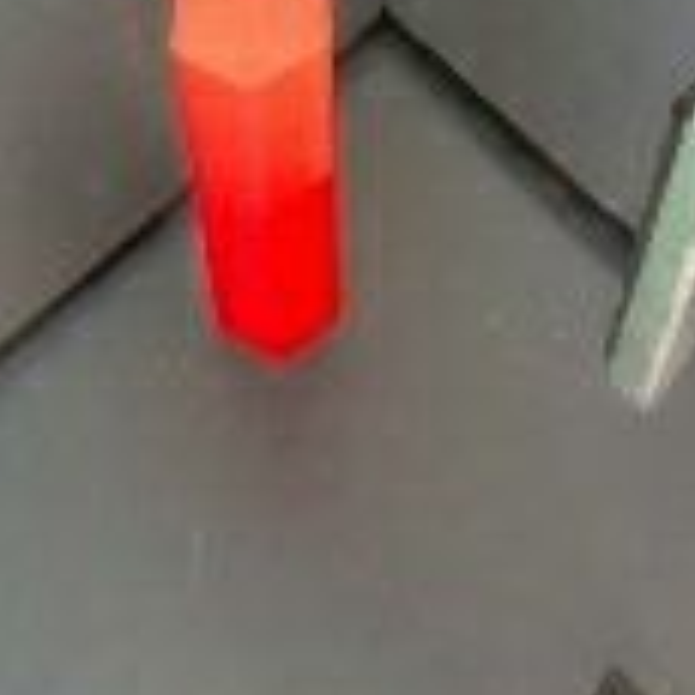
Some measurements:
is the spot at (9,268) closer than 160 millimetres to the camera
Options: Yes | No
No
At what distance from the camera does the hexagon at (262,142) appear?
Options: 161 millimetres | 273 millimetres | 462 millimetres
273 millimetres
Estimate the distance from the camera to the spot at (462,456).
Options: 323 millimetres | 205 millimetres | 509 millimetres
323 millimetres
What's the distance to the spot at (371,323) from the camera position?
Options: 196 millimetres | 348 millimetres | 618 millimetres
348 millimetres
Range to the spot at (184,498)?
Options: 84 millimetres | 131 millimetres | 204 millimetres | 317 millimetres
317 millimetres
